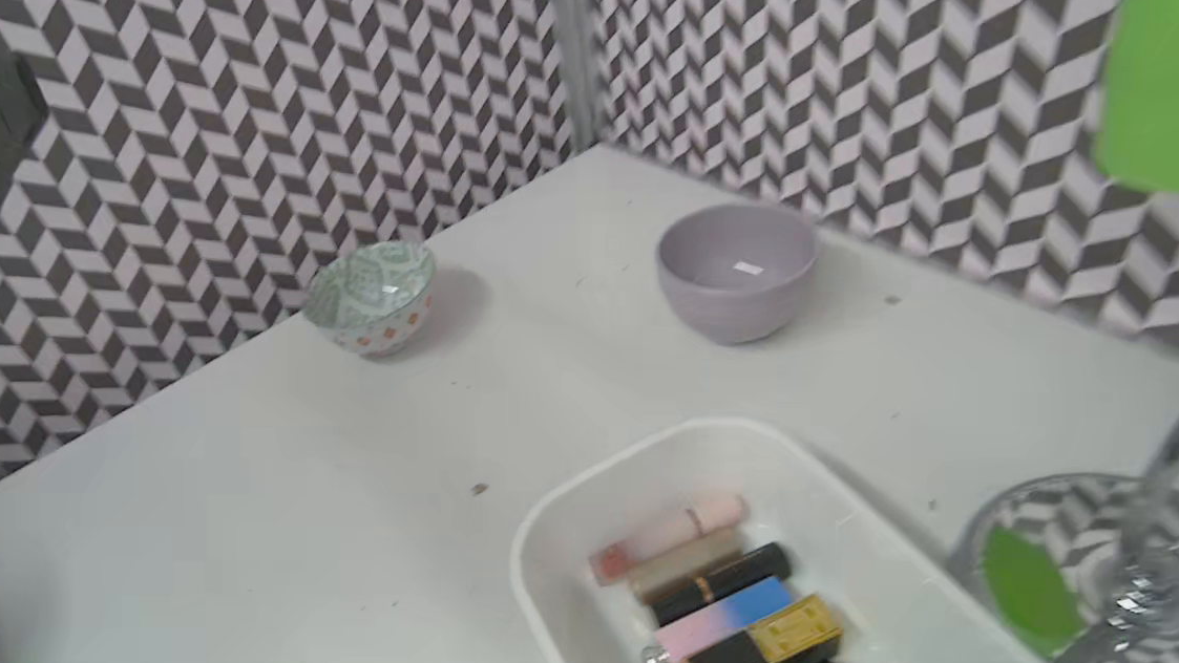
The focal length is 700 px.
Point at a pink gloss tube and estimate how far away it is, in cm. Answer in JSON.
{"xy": [717, 512], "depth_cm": 40.0}
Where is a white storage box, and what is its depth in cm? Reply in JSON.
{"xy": [927, 643], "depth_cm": 30.5}
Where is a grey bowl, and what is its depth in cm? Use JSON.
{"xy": [738, 255], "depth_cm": 56.3}
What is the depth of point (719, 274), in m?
0.567
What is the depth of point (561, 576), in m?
0.400
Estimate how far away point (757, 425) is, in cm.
37.5
